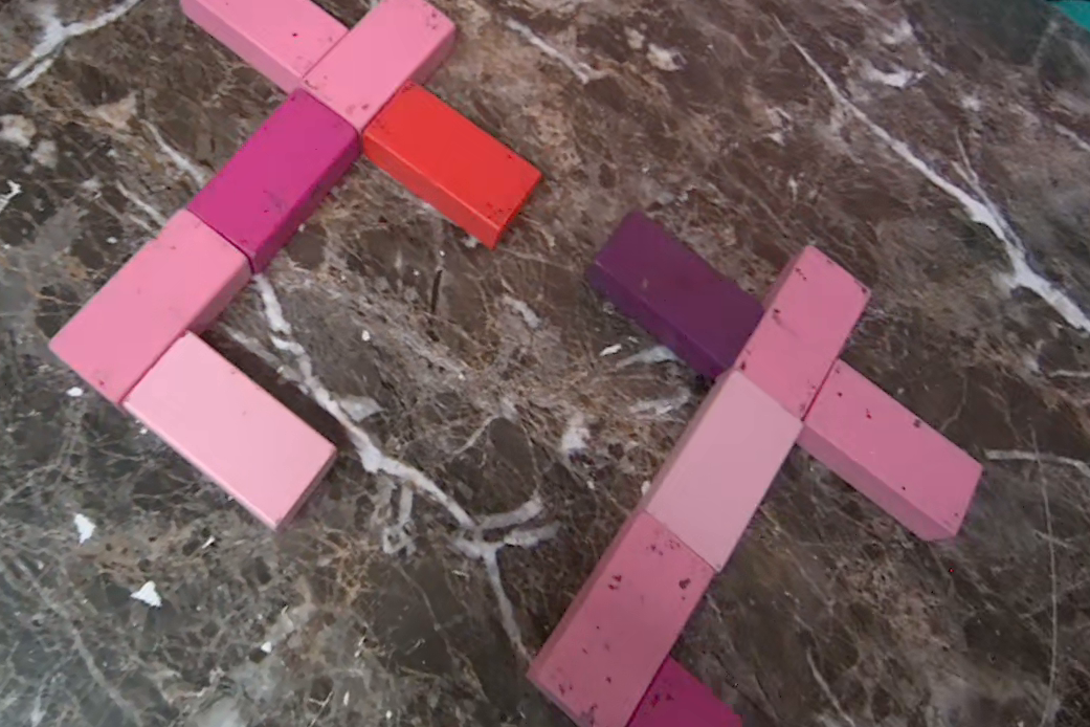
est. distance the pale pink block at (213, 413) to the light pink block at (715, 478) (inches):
6
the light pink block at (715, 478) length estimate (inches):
2
